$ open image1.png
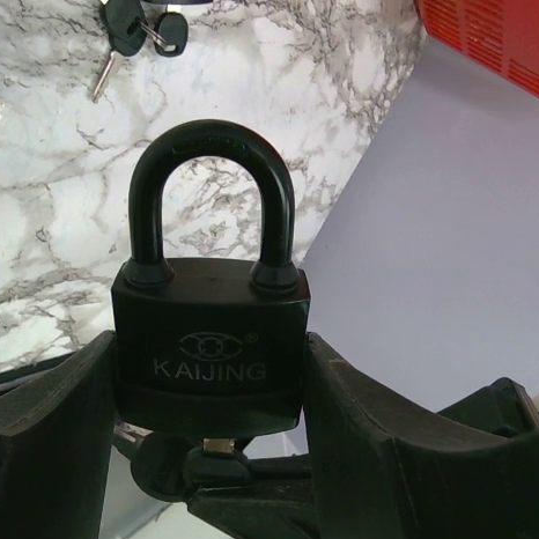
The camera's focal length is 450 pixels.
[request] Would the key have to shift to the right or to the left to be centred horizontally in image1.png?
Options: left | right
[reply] right
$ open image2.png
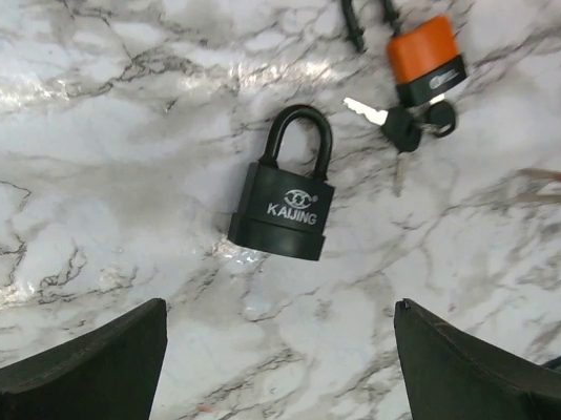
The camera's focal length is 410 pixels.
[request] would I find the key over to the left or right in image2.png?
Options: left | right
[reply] right
